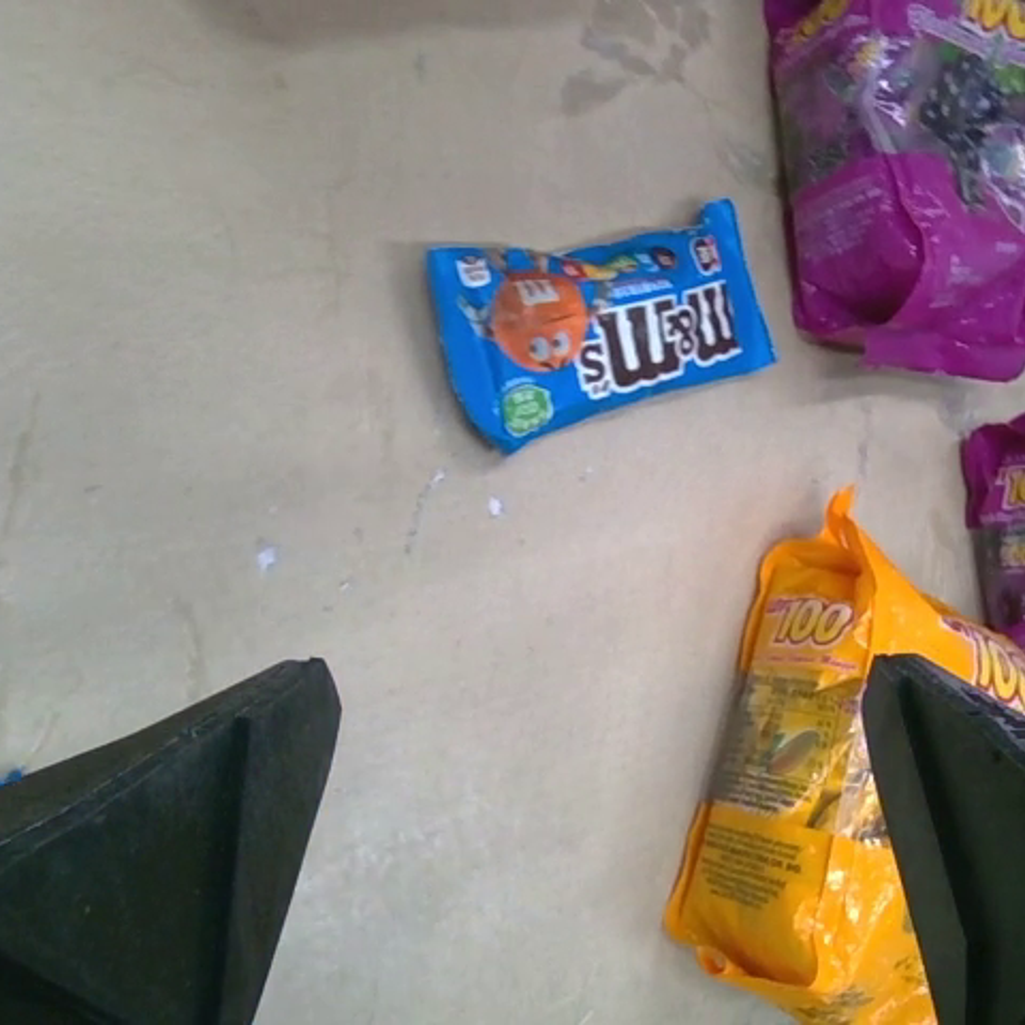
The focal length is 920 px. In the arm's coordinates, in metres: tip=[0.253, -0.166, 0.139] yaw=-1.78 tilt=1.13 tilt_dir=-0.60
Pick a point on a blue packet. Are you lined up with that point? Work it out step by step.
Blue packet: pixel (588, 329)
Going straight down, the gripper lands at: (316, 669)
Error right in the picture ≈ 0.071 m
Error up in the picture ≈ 0.106 m
Picture right, in the arm's axes = (cos(yaw), sin(yaw)) = (cos(-1.78), sin(-1.78)) = (-0.208, -0.978)
Picture up, in the arm's axes = (-sin(yaw), cos(yaw)) = (0.978, -0.208)
Move = error right × picture right + error up × picture up = 0.071 × (-0.208, -0.978) + 0.106 × (0.978, -0.208) = (0.089, -0.091) m
Goal = tip + move = (0.253, -0.166) + (0.089, -0.091) = (0.342, -0.257) m
Distance to move = √(0.089² + (-0.091)²) = 0.127 m
Lined up (within 0.02 m)? 0.127 ≥ 0.02, so no
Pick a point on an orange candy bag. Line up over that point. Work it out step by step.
Orange candy bag: pixel (791, 919)
Going straight down, the gripper lands at: (316, 669)
Error right in the picture ≈ 0.133 m
Error up in the picture ≈ -0.075 m
Picture right, in the arm's axes = (cos(yaw), sin(yaw)) = (cos(-1.78), sin(-1.78)) = (-0.208, -0.978)
Picture up, in the arm's axes = (-sin(yaw), cos(yaw)) = (0.978, -0.208)
Move = error right × picture right + error up × picture up = 0.133 × (-0.208, -0.978) + (-0.075) × (0.978, -0.208) = (-0.101, -0.114) m
Goal = tip + move = (0.253, -0.166) + (-0.101, -0.114) = (0.152, -0.280) m
Distance to move = √((-0.101)² + (-0.114)²) = 0.152 m
Lined up already (within 0.02 m)? 0.152 ≥ 0.02, so no
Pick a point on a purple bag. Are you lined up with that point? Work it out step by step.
Purple bag: pixel (917, 84)
Going straight down, the gripper lands at: (316, 669)
Error right in the picture ≈ 0.198 m
Error up in the picture ≈ 0.227 m
Picture right, in the arm's axes = (cos(yaw), sin(yaw)) = (cos(-1.78), sin(-1.78)) = (-0.208, -0.978)
Picture up, in the arm's axes = (-sin(yaw), cos(yaw)) = (0.978, -0.208)
Move = error right × picture right + error up × picture up = 0.198 × (-0.208, -0.978) + 0.227 × (0.978, -0.208) = (0.181, -0.241) m
Goal = tip + move = (0.253, -0.166) + (0.181, -0.241) = (0.434, -0.407) m
Distance to move = √(0.181² + (-0.241)²) = 0.301 m
Lined up (within 0.02 m)? 0.301 ≥ 0.02, so no
